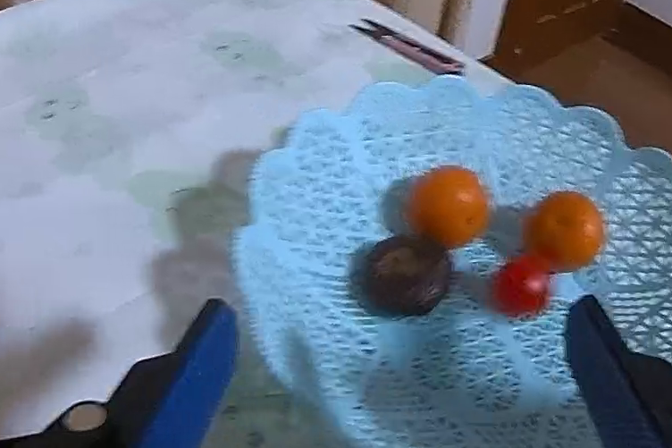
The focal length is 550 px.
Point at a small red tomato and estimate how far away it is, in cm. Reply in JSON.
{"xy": [519, 283], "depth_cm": 22.8}
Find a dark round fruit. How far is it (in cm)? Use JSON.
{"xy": [407, 277], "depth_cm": 22.0}
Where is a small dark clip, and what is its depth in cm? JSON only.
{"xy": [407, 45], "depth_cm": 41.7}
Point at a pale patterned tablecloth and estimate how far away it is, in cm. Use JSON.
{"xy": [32, 215], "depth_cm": 23.9}
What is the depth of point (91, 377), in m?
0.18
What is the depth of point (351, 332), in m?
0.22
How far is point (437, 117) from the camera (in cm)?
28.4
